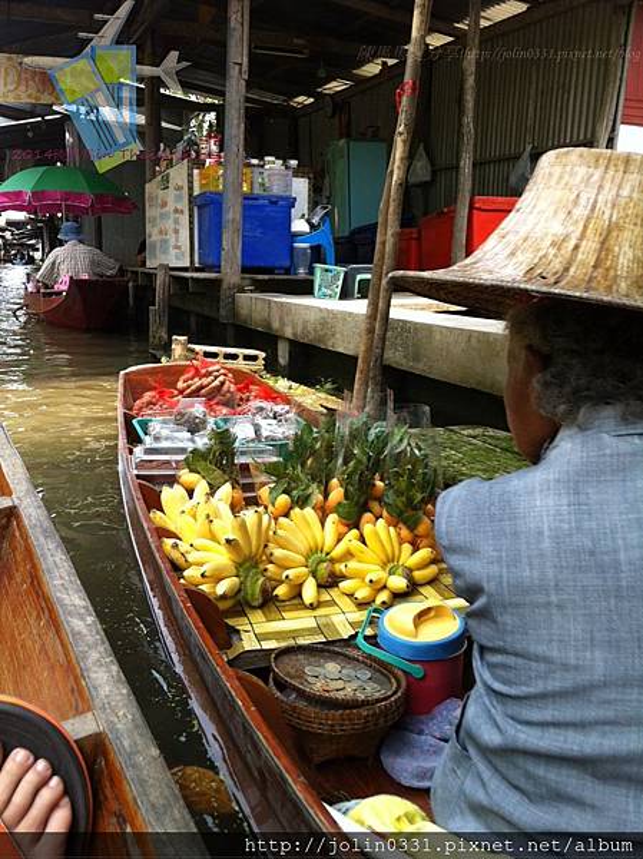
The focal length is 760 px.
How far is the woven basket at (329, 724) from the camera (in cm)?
202.7
